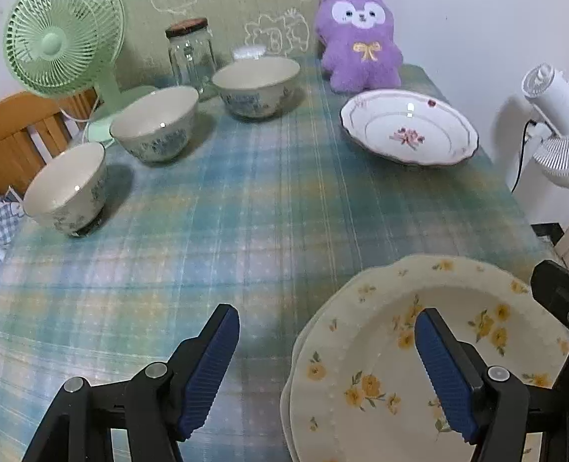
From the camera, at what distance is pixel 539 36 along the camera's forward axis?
411 mm

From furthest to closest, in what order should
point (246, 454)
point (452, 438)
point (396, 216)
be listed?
point (396, 216) → point (246, 454) → point (452, 438)

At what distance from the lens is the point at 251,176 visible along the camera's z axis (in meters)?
0.346

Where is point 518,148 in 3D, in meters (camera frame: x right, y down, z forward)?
(0.670, -0.246, 0.678)

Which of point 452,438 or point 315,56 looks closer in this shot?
point 452,438

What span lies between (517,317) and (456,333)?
4.9 cm

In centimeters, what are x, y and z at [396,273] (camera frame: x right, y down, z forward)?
(7.8, 3.0, 20.5)

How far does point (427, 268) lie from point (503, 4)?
2.086 ft

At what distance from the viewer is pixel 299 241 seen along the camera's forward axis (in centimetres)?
28.2

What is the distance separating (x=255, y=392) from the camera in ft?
0.665

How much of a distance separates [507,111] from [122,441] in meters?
0.940

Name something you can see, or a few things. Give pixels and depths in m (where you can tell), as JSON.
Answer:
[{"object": "glass jar", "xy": [191, 53]}, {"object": "pink-flowered plate", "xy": [409, 134], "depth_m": 0.363}, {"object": "purple plush bunny", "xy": [361, 40], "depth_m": 0.402}, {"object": "green fan", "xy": [64, 30]}]

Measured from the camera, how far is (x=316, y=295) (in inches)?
9.70

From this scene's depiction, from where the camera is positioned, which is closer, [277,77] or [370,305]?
[370,305]

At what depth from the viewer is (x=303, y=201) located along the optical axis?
0.313 m

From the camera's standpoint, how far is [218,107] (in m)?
0.465

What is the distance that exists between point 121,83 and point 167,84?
136 mm

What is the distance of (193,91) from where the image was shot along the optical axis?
1.190 ft
